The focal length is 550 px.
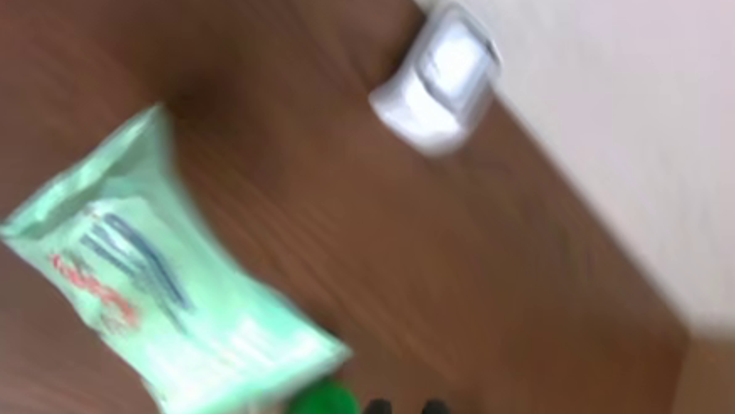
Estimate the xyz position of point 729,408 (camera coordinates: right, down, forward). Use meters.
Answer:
(0.618, 0.343, 0.875)

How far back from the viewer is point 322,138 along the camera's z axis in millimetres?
557

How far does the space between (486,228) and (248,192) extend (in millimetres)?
319

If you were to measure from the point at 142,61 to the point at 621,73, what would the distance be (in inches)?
18.78

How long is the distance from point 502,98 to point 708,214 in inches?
13.03

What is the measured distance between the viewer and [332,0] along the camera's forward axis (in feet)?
1.878

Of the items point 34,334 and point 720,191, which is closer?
point 34,334

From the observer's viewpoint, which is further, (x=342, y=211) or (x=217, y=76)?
(x=342, y=211)

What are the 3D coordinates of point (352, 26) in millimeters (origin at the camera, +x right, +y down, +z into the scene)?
(-15, -189, 586)

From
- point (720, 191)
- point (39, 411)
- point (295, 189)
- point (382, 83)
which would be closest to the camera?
point (39, 411)

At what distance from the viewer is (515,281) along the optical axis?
0.713m

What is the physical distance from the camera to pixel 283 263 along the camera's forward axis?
52.6 cm

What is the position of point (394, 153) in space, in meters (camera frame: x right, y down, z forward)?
(0.031, -0.058, 0.608)

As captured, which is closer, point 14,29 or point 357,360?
point 14,29

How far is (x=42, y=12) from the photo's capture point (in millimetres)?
427

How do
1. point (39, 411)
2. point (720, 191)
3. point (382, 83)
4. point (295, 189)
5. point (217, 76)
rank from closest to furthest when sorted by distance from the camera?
point (39, 411), point (217, 76), point (295, 189), point (382, 83), point (720, 191)

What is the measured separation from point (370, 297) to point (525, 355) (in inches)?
10.79

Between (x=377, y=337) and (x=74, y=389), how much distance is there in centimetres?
28.4

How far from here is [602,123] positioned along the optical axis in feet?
2.181

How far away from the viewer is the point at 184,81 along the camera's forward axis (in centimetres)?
48.3

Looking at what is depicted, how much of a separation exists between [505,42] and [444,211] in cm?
20.5

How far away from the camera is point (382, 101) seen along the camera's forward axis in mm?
575

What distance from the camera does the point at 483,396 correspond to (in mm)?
669
